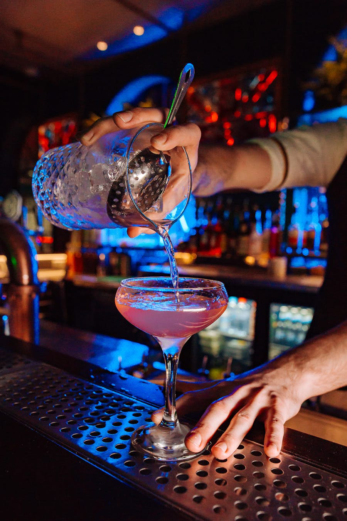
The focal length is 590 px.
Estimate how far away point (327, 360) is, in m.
0.624
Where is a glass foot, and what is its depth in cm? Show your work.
Pixel: (164, 442)
Edges: (132, 436), (205, 449)
Apparent span = sqrt((205 - 132)^2 + (449 - 436)^2) = 74 px
True span ≈ 6.3 cm
Distance = focal length * true span / apparent span = 590 * 6.3 / 74 = 50.2 cm
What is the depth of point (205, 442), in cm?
48.8
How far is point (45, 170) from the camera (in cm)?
64.5
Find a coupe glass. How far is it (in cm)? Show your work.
Pixel: (171, 337)
Edges: (164, 459), (170, 278)
Apparent span = sqrt((170 - 164)^2 + (459 - 278)^2) = 181 px
True span ≈ 16.1 cm
Distance = focal length * true span / apparent span = 590 * 16.1 / 181 = 52.5 cm
